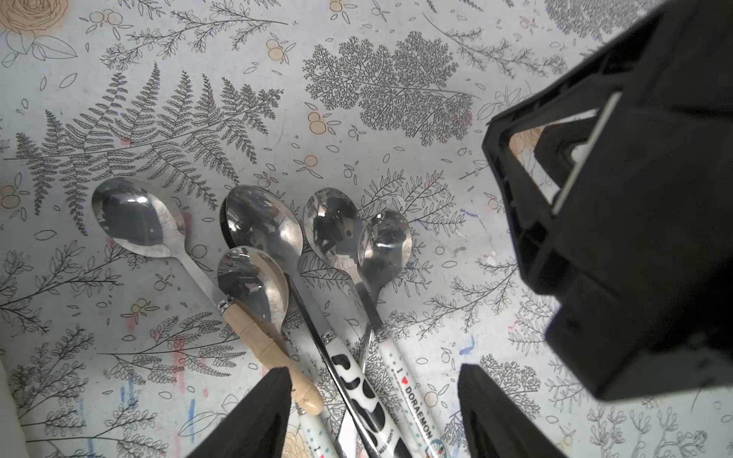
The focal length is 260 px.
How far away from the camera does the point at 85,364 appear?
5.57 inches

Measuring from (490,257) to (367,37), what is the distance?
7.10 inches

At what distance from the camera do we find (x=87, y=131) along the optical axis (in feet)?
0.520

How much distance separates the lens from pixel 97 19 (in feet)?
0.552

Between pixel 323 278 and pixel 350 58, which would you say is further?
pixel 350 58

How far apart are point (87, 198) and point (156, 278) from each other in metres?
0.060

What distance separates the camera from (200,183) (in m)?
0.164

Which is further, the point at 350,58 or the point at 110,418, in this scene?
the point at 350,58

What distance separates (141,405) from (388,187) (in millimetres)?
188

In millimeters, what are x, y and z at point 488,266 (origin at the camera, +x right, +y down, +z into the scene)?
(84, 25, 185)

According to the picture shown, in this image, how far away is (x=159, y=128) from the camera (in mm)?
165

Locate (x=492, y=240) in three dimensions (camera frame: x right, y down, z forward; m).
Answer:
(0.089, 0.007, 0.189)

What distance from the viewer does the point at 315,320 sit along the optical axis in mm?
163

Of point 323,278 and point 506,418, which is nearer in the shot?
point 506,418

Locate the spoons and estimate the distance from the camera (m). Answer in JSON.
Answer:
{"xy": [258, 234], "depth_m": 0.151}

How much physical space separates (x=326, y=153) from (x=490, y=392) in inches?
6.10

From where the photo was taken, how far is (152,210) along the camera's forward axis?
0.147 meters

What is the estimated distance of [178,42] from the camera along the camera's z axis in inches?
6.87
